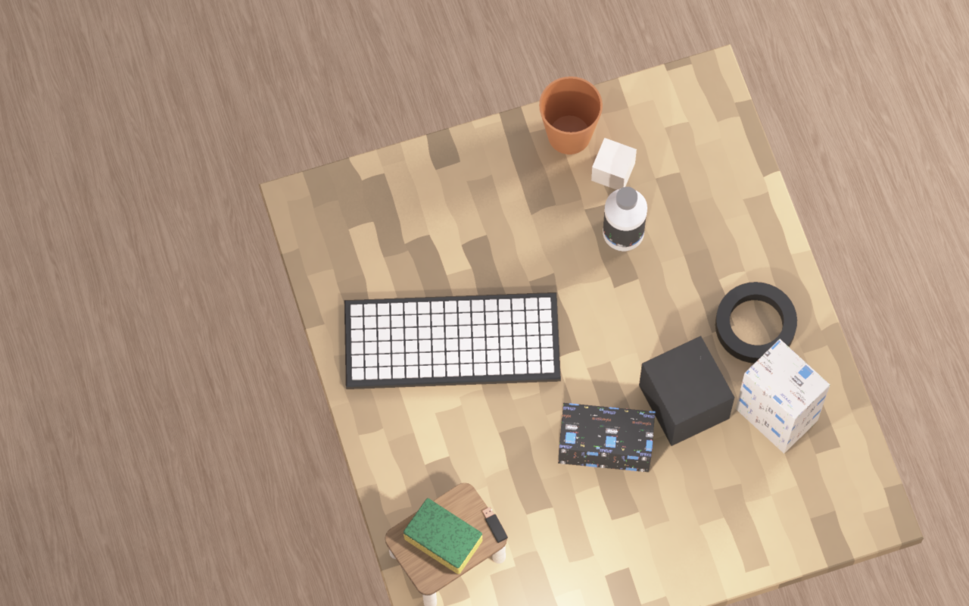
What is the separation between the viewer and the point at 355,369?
12.209ft

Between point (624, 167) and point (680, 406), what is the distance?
0.382 m

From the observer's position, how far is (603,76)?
4.815m

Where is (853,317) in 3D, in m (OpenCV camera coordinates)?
(0.645, 0.024, 4.647)

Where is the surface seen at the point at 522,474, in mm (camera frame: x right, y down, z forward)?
(53, 238, 3683)

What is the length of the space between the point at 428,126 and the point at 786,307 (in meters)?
1.212

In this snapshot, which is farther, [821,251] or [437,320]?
[821,251]

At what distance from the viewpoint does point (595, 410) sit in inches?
143.30

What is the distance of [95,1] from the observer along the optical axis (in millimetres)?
4877

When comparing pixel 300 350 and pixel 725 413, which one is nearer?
pixel 725 413

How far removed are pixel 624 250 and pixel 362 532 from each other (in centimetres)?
95.3

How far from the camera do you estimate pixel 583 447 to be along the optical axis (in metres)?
3.622

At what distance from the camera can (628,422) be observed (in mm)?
3634

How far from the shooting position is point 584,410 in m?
3.640

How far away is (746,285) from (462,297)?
40.1 centimetres

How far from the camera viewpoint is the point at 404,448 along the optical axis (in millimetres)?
3698

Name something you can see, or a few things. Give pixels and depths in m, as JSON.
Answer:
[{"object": "bottle", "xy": [624, 219], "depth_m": 3.705}]

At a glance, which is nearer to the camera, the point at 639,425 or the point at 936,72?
the point at 639,425
